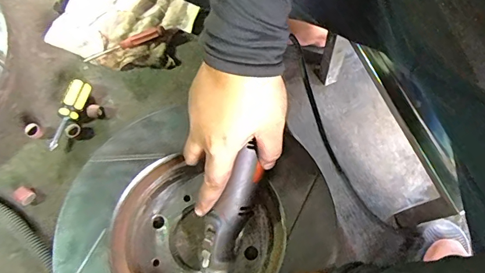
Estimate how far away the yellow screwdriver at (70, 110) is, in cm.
44.9
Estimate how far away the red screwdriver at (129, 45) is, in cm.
47.4
